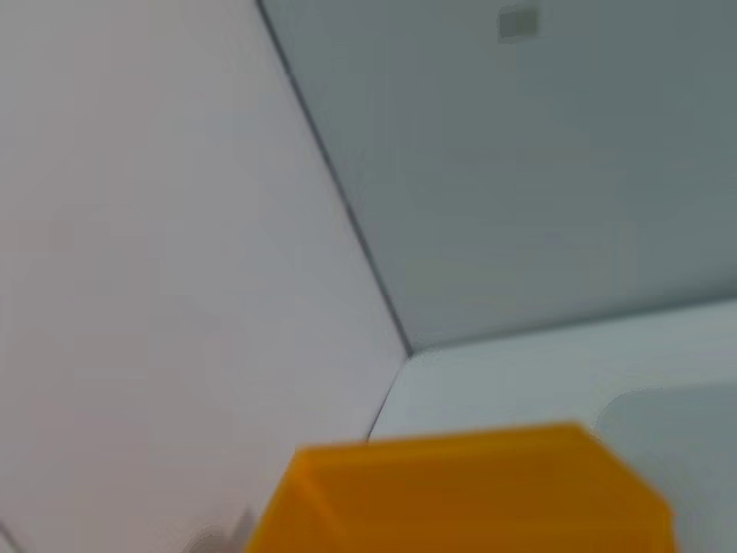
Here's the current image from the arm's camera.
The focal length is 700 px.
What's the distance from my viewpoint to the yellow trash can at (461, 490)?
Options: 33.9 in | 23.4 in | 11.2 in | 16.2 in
16.2 in
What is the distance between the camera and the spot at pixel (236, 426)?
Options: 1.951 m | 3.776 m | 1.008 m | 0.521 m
0.521 m
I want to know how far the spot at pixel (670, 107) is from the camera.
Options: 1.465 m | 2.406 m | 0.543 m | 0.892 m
0.543 m
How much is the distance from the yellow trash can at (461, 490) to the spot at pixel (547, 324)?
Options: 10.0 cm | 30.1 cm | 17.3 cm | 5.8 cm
30.1 cm
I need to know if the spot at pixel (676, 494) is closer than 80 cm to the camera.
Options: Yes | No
Yes
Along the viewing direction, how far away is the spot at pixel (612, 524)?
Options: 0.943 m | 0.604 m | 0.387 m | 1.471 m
0.387 m
